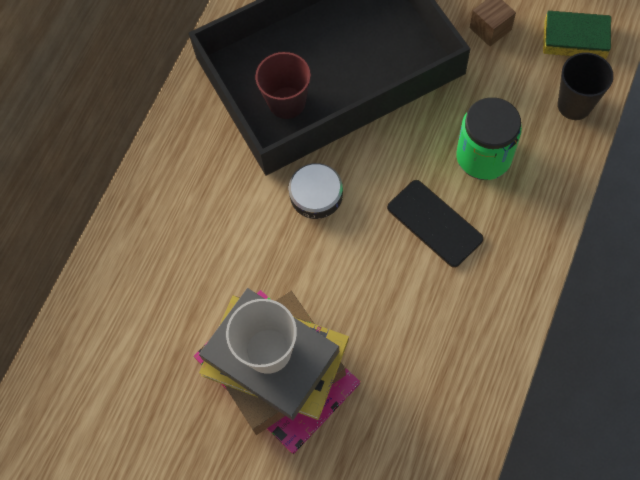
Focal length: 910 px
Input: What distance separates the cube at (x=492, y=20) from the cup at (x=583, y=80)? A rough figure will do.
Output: It comes to 0.2m.
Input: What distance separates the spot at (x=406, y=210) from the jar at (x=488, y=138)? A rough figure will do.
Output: It comes to 0.2m.
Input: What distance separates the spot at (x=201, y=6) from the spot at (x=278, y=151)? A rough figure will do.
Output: It comes to 0.9m.
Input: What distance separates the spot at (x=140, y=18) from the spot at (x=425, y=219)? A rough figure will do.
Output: It comes to 0.8m.
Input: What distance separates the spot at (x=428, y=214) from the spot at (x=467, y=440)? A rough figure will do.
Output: It comes to 0.4m.
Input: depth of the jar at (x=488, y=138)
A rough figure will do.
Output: The camera is 1.3m from the jar at (x=488, y=138).
